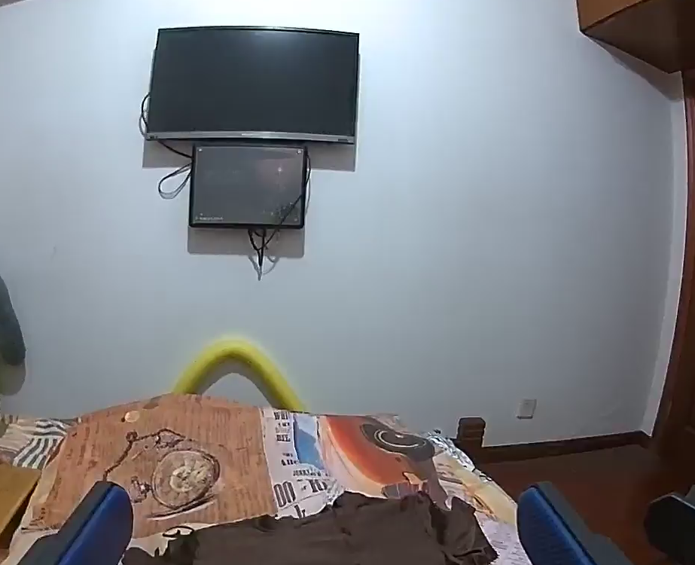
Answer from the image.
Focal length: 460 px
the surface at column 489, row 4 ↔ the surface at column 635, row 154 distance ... 1.00 m
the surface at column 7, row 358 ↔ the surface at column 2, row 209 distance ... 0.59 m
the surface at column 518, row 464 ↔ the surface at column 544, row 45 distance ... 1.92 m
